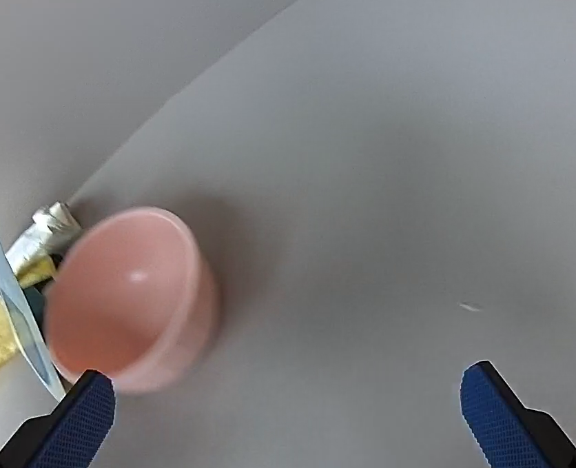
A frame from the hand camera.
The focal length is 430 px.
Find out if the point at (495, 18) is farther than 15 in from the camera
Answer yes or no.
no
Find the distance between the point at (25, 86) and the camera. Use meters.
0.251 m
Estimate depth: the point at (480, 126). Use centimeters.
22.1 cm
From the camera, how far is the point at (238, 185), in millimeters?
254 mm
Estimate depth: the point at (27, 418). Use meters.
0.210 m
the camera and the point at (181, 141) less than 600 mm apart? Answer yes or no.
yes
